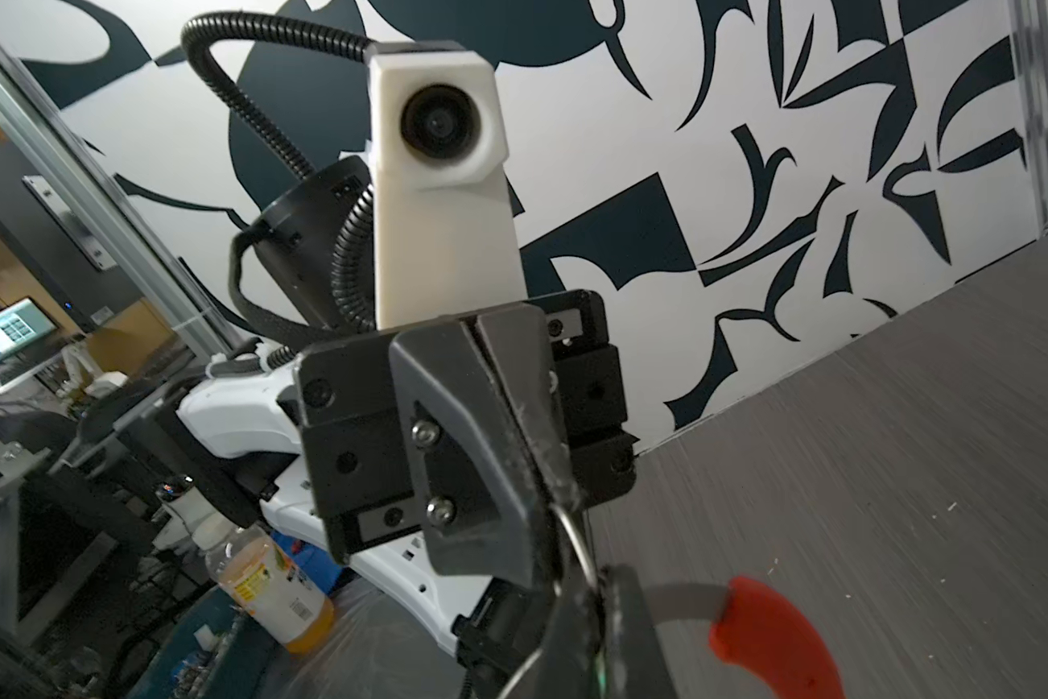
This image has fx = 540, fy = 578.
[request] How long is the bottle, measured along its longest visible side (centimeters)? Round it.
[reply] 21cm.
